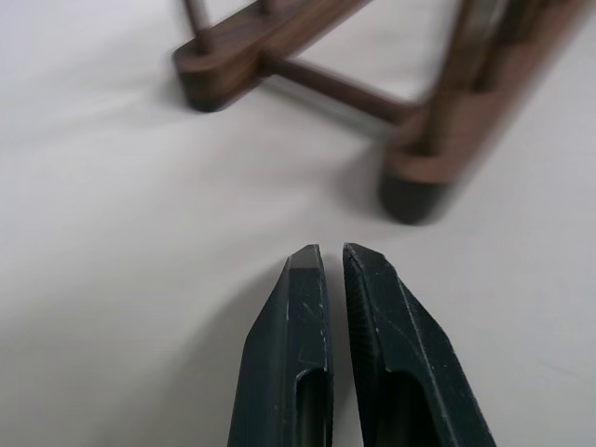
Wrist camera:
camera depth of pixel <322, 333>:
6.4 centimeters
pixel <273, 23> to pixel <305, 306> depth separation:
9.9 centimeters
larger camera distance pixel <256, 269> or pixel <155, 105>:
Pixel <155, 105>
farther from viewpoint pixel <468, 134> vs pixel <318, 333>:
Pixel <468, 134>
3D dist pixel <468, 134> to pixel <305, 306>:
7.9 centimeters
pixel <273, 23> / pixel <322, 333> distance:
15.4 centimeters
